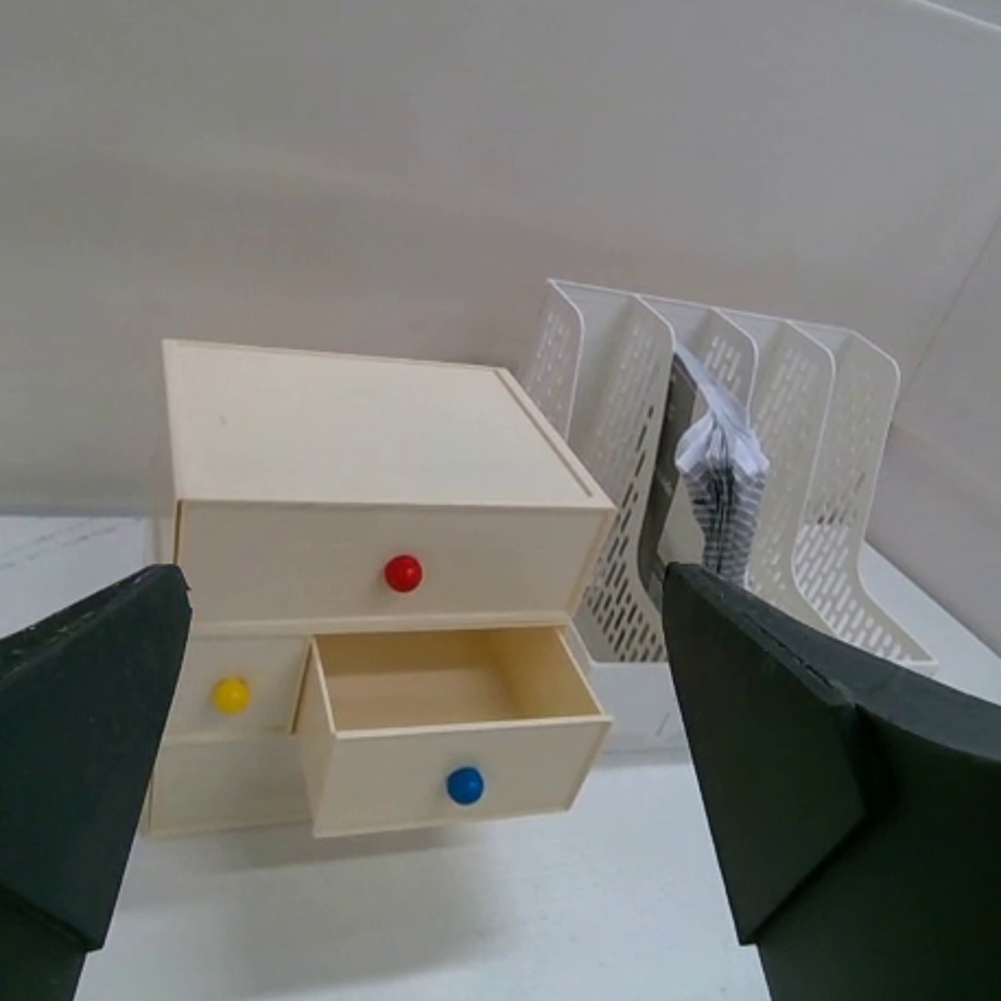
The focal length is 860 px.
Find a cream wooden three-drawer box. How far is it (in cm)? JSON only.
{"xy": [381, 525], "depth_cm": 41.8}
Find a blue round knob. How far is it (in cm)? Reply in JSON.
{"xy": [462, 783], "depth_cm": 42.9}
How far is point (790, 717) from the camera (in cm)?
9.3
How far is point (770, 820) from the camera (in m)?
0.099
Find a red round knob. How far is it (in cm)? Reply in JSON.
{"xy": [405, 569], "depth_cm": 43.1}
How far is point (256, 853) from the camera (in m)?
0.502
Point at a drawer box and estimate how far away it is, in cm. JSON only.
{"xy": [390, 772], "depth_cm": 41.7}
